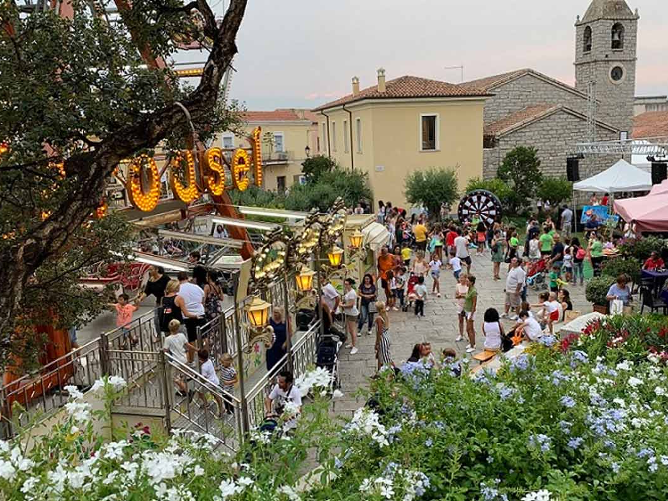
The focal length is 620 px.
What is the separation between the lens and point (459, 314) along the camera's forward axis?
38.0ft

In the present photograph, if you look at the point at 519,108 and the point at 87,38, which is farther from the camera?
the point at 519,108

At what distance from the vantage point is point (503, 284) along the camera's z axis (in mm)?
16131

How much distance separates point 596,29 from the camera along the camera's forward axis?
127 feet

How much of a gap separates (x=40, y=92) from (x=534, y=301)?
11.8 metres

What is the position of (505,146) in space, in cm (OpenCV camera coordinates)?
(892, -541, 3189)

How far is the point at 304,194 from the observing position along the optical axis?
2853cm

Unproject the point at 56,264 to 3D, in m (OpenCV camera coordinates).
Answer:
(-2.83, 0.14, 6.49)

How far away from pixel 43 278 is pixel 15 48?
2271mm

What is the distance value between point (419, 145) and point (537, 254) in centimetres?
1475

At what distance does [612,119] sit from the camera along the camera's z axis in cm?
3943

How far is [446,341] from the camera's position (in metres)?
11.9

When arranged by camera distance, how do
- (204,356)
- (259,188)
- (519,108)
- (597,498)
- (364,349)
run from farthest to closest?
(519,108), (259,188), (364,349), (204,356), (597,498)

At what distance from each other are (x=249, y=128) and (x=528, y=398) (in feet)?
165

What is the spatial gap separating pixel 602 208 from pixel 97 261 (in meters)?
20.1

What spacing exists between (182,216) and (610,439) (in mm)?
12591

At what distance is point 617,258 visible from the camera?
1314cm

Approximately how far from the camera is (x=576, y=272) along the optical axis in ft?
50.2

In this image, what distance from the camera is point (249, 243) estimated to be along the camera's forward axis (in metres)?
14.5

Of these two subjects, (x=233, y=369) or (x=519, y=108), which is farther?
(x=519, y=108)

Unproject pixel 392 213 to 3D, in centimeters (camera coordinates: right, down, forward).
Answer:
(219, -140, 2307)

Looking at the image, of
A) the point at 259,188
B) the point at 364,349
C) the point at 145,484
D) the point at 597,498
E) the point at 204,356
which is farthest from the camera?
the point at 259,188

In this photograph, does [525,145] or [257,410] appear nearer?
[257,410]
